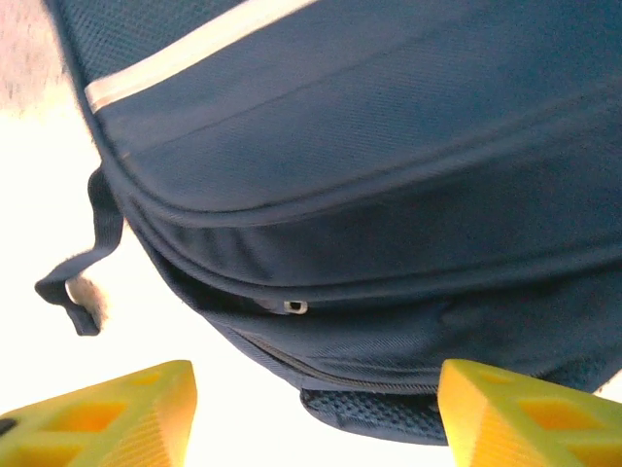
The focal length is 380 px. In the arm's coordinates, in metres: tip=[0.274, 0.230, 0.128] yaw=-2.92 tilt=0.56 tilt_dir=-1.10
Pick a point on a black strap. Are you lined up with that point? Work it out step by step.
Black strap: pixel (51, 287)
Going straight down, the gripper lands at: (338, 340)
Error right in the image: about -0.174 m
Error up in the image: about 0.017 m
Image right, in the arm's axes = (cos(yaw), sin(yaw)) = (cos(-2.92), sin(-2.92)) = (-0.976, -0.220)
Image up, in the arm's axes = (-sin(yaw), cos(yaw)) = (0.220, -0.976)
Move = error right * image right + error up * image up = -0.174 * (-0.976, -0.220) + 0.017 * (0.220, -0.976) = (0.174, 0.022) m
Target = tip + move = (0.274, 0.230) + (0.174, 0.022) = (0.448, 0.252) m
Distance to move = sqrt(0.174^2 + 0.022^2) = 0.175 m
Lined up (within 0.02 m)? 0.175 >= 0.02, so no
